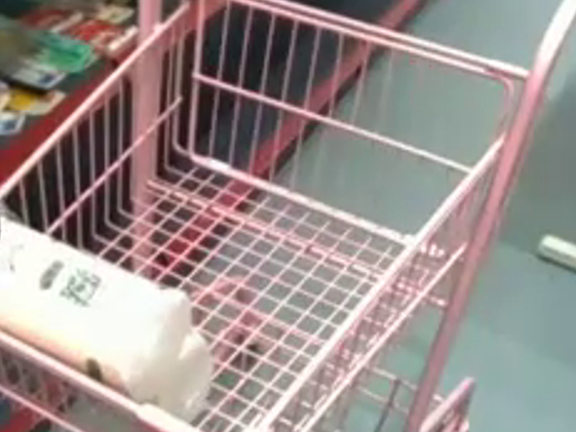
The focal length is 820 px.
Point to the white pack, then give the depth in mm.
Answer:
(91,310), 556 mm

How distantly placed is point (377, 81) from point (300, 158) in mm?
342

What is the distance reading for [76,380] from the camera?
558 mm

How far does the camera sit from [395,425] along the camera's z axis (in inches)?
52.60

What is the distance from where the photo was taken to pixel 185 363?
0.585 m

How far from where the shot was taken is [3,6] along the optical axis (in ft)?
4.291

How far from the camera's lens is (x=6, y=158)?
3.415 feet

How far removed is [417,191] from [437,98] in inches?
12.56

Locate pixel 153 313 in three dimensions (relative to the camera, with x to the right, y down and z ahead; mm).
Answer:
(-92, 66, 548)

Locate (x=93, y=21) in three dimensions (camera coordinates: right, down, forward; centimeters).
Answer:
(-30.2, -29.8, 126.3)

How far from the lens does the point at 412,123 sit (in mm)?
1882

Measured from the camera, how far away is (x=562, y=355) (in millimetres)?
1454

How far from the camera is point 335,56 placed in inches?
71.42
